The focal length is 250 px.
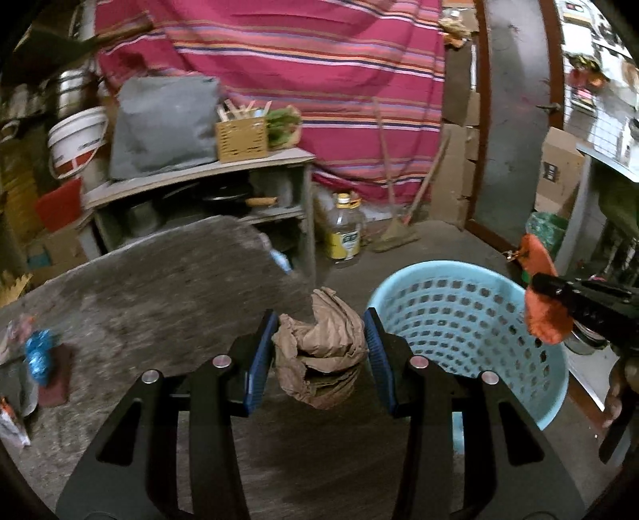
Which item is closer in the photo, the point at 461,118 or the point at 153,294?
the point at 153,294

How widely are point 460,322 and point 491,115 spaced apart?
4.671 feet

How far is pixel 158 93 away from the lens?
531 millimetres

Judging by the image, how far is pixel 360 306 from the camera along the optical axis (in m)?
0.95

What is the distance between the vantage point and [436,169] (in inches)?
56.15

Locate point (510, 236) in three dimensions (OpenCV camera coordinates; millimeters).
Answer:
(1166, -116, 1175)

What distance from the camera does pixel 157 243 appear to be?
36.4 centimetres

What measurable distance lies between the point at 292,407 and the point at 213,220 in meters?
0.36

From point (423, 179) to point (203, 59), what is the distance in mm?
1389

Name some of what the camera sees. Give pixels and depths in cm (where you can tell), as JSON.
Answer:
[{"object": "grey fuzzy rug", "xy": [160, 288], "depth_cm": 27.3}, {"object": "orange wrapper", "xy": [543, 316]}, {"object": "cluttered shelf", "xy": [208, 176]}, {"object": "broom", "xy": [395, 232], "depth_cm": 131.7}, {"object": "yellow-labelled oil bottle", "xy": [344, 232], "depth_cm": 108.8}, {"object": "light blue perforated basket", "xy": [471, 320], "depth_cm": 31.3}]

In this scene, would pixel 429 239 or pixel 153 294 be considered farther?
pixel 429 239

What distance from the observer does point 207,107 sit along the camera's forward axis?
0.60 metres

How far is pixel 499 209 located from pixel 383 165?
78.9cm

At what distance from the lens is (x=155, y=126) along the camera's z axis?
22.48 inches

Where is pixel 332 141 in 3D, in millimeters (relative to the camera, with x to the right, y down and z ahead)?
(62, -553, 1116)

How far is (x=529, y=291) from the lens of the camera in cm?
16.0

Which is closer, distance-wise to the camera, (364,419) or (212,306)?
(364,419)

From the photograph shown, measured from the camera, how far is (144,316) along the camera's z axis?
0.23 m
